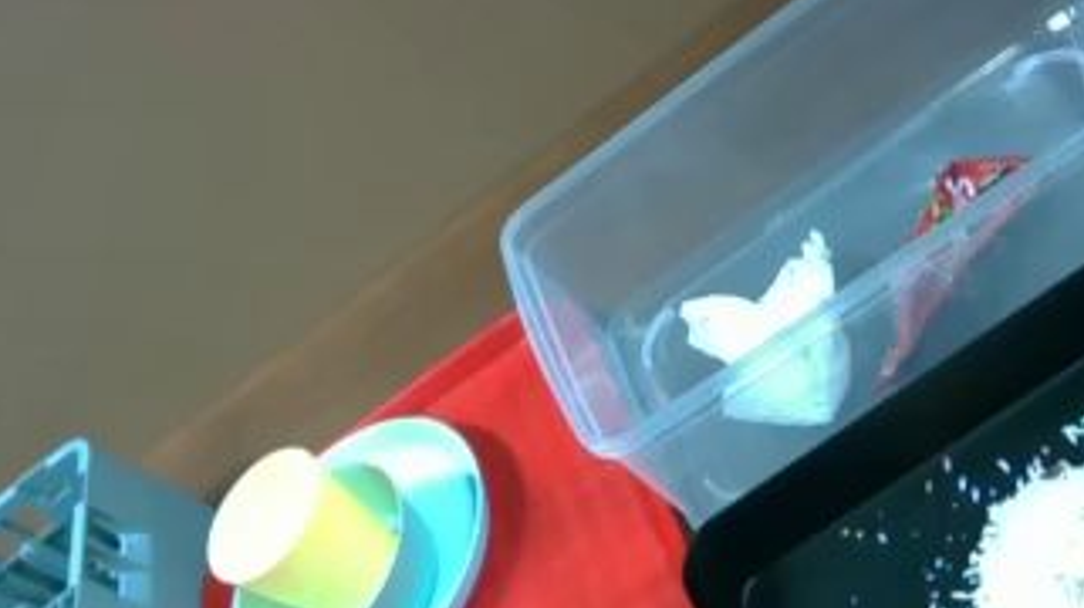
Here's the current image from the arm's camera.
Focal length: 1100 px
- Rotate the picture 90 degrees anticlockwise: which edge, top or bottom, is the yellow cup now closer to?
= bottom
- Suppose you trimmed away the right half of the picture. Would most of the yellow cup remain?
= yes
